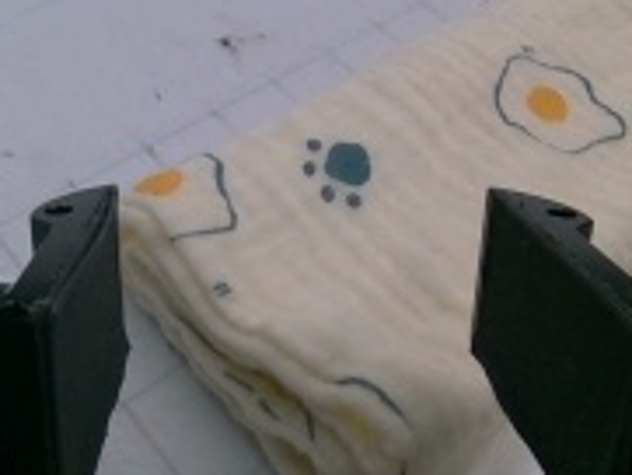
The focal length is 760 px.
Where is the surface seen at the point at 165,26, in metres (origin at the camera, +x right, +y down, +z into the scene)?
(-0.040, -0.057, 0.198)

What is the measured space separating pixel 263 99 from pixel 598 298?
0.124 m

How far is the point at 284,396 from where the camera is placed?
12.3cm

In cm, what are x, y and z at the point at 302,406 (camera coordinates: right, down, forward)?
(-0.3, 2.7, 12.1)

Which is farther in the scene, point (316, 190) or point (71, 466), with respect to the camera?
point (316, 190)

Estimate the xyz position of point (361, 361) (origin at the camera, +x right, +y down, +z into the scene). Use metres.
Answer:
(0.006, 0.019, 0.117)

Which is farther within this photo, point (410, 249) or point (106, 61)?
point (106, 61)

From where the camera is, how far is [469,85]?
173 mm

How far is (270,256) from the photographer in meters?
0.133

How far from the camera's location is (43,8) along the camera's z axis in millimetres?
193

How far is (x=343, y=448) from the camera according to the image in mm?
117

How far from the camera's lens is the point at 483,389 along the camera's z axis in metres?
0.119

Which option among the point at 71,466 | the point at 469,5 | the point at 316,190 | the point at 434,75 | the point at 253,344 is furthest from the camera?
the point at 469,5

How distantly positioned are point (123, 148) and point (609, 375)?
0.406ft

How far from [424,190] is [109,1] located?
0.350ft

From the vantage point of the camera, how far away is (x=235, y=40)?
0.200 metres

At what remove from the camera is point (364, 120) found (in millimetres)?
161

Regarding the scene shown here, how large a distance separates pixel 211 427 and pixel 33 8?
0.124m

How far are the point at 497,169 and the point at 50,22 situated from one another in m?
0.119

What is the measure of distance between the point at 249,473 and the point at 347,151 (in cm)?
6.5

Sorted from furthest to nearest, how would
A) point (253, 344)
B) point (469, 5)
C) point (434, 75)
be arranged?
point (469, 5) > point (434, 75) > point (253, 344)

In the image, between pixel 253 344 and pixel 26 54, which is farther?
pixel 26 54

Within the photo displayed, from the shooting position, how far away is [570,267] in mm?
84
